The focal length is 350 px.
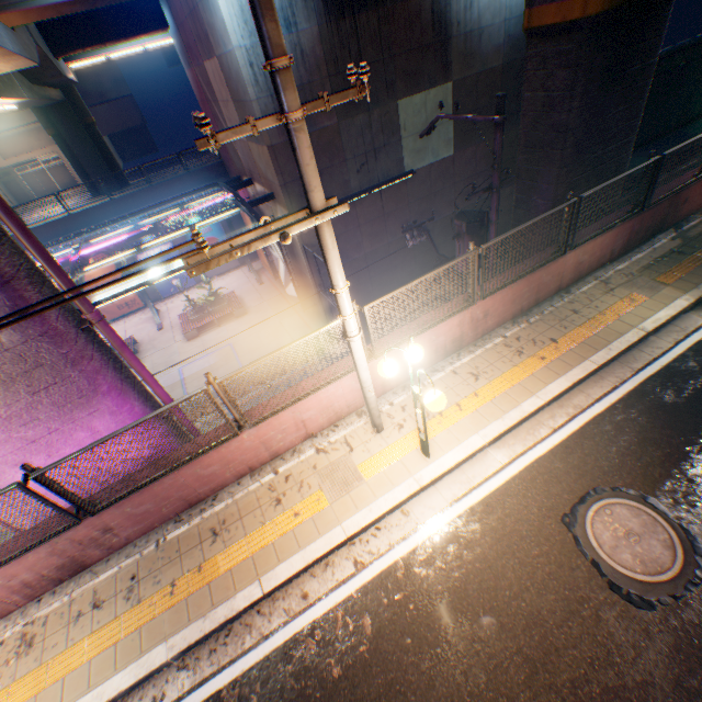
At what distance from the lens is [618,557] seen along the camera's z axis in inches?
181

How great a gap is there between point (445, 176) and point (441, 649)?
1944 centimetres

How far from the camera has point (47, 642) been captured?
5.11 metres

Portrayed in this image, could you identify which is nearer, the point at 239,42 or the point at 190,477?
the point at 190,477

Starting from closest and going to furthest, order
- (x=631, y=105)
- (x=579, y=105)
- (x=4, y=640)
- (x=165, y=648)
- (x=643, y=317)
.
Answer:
(x=165, y=648) → (x=4, y=640) → (x=643, y=317) → (x=579, y=105) → (x=631, y=105)

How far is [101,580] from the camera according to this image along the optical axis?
18.4 ft

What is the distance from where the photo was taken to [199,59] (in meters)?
16.6

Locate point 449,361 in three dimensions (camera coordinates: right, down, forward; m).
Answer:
(2.08, 0.22, 7.45)

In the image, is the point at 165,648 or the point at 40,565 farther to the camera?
the point at 40,565

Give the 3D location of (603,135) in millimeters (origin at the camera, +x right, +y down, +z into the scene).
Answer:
(6280, -5354, 8719)

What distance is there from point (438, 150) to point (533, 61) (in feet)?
33.0

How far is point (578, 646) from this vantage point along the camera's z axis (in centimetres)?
407

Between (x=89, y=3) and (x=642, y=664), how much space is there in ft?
61.8

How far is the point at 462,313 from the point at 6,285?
23.9ft

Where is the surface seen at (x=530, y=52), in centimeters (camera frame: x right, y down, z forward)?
(405, -674, 792)

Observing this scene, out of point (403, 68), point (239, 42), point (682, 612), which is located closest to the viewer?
point (682, 612)

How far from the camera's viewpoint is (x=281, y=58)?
2973 millimetres

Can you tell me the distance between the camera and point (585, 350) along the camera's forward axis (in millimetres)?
6930

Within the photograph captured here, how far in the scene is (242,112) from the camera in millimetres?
14414

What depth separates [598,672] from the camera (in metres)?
3.88

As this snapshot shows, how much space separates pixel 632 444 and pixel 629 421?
0.46 meters

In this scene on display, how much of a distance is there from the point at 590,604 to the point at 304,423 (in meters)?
4.72

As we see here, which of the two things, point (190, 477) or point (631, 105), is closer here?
point (190, 477)
